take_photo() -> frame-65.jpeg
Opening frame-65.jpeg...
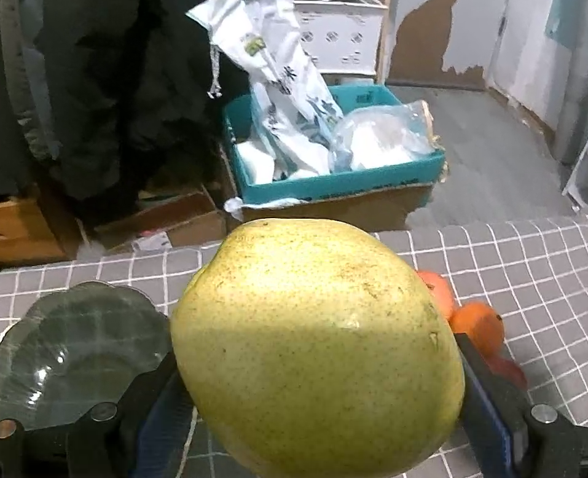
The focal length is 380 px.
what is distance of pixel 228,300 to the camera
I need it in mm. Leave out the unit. 77
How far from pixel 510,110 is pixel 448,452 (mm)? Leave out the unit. 1830
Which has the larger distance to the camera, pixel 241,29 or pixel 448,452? pixel 241,29
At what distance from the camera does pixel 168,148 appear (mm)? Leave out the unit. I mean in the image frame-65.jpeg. 658
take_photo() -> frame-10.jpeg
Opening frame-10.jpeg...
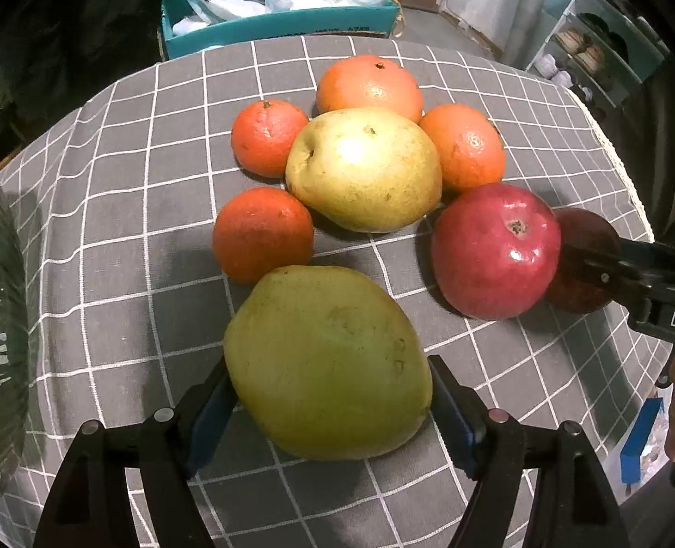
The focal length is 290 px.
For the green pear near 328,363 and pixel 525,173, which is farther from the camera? pixel 525,173
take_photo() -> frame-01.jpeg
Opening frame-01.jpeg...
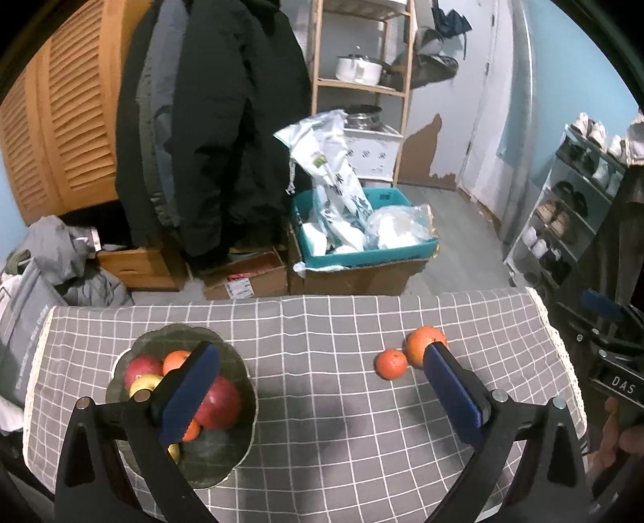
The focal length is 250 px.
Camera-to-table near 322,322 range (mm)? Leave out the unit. 382
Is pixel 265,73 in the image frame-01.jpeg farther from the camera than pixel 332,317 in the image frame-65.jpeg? yes
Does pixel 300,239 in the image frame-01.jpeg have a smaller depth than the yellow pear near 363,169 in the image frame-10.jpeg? no
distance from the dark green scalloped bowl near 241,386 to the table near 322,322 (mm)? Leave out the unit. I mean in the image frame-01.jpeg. 160
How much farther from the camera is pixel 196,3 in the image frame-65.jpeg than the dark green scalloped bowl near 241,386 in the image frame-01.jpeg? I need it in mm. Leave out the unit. 207
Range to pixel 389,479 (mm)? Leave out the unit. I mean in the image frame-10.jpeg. 111
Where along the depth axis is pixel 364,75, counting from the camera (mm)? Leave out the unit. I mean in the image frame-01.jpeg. 565
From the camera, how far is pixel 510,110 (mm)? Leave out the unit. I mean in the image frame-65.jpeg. 1595
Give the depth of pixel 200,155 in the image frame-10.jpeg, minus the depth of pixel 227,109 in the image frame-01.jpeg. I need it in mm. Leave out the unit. -248
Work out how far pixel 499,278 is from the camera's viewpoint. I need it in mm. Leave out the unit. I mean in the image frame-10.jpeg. 109
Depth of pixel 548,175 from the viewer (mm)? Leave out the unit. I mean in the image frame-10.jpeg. 206
